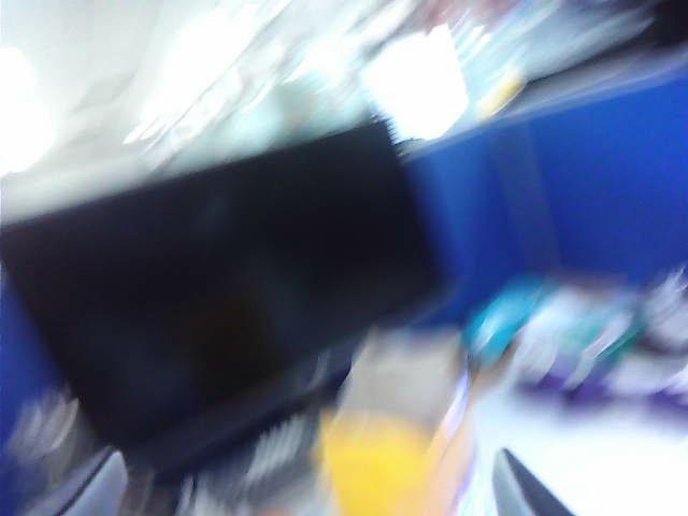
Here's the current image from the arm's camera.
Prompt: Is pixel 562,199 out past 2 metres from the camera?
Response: no

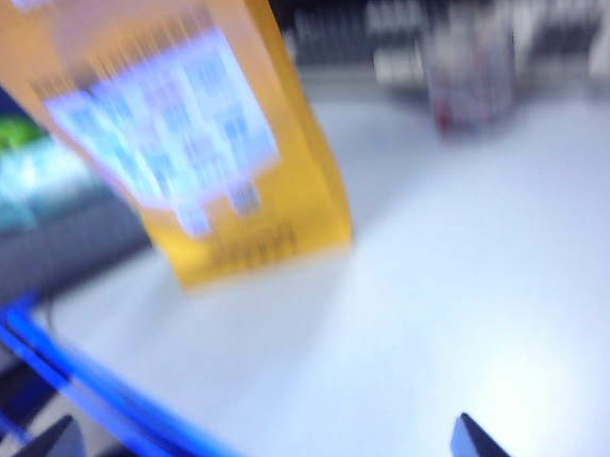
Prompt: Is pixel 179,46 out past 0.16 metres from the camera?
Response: yes

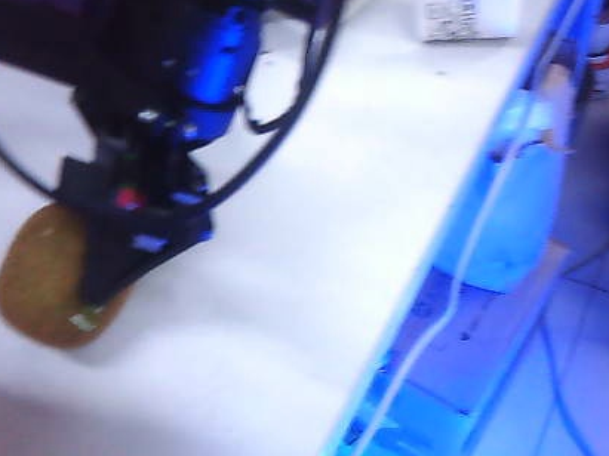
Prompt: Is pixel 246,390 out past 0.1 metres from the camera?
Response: yes

